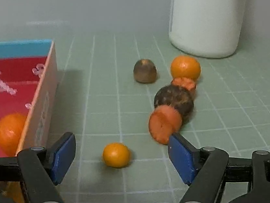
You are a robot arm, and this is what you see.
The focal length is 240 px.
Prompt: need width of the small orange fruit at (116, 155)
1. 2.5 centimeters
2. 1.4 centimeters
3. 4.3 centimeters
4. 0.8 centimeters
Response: 1

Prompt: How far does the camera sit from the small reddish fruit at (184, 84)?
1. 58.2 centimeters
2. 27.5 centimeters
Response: 2

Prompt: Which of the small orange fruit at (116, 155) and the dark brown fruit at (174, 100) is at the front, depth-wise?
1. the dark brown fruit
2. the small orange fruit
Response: 2

